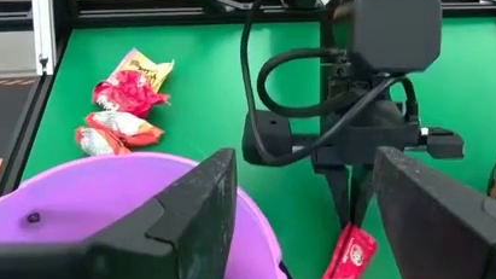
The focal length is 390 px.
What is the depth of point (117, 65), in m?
0.52
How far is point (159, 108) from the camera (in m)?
0.47
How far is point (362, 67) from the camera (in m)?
0.26
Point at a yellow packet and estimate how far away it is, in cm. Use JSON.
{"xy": [136, 63], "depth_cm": 49.8}
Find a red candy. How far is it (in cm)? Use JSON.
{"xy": [126, 94], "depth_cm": 45.0}
